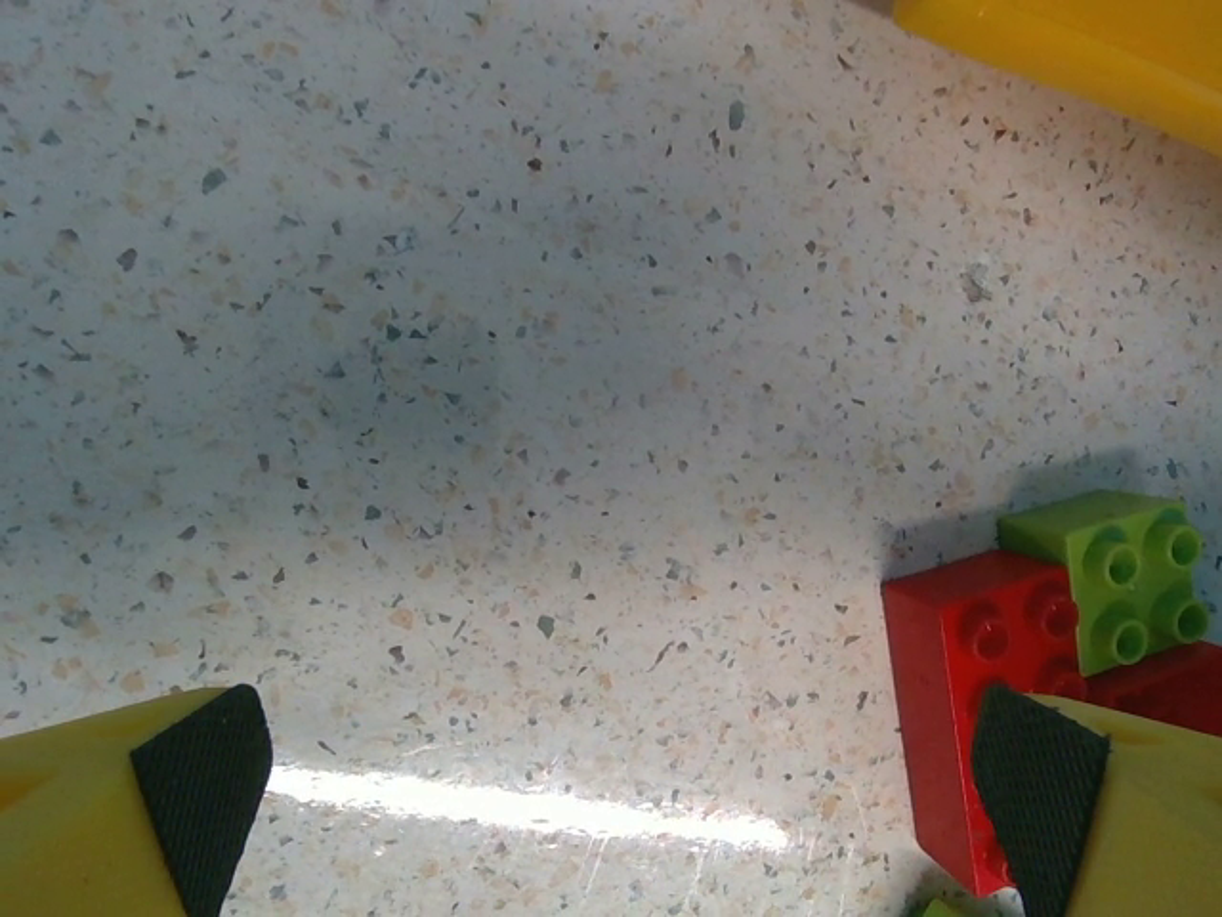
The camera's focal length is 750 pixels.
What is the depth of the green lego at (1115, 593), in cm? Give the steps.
True span ≈ 3.7 cm
Edge pixels: (1087, 493), (1135, 662)
Span in pixels = √((1135 - 1087)² + (662 - 493)²) = 176 px
Distance = focal length · true span / span in pixels = 750 · 3.7 / 176 = 15.8 cm
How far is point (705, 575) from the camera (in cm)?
15.0
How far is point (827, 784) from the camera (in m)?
0.16
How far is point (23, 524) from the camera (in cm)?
11.9
